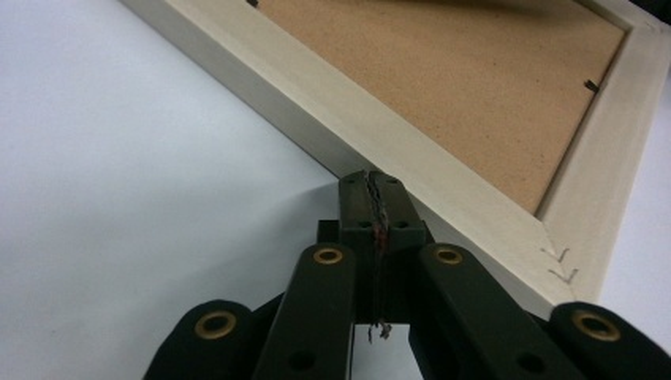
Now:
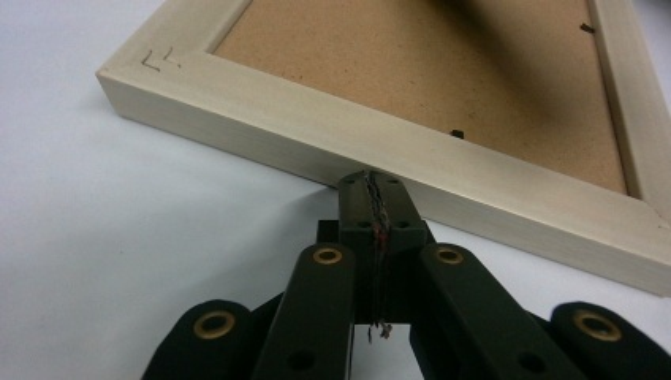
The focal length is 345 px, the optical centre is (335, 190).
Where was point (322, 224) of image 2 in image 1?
on the gripper
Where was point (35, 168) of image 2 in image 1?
out of view
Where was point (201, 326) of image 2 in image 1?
on the gripper
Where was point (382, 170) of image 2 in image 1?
moved
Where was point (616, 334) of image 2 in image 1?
on the gripper
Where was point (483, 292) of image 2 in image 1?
on the gripper
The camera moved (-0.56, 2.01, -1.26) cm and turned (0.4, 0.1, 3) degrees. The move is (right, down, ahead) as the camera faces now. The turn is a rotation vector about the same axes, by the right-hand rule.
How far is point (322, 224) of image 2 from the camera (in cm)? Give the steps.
In image 1: it moves with the camera, so can't triangulate
Estimated depth ~ 8.8 cm
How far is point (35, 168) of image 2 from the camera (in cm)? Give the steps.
In image 1: out of view, so can't triangulate
Estimated depth ~ 10.5 cm
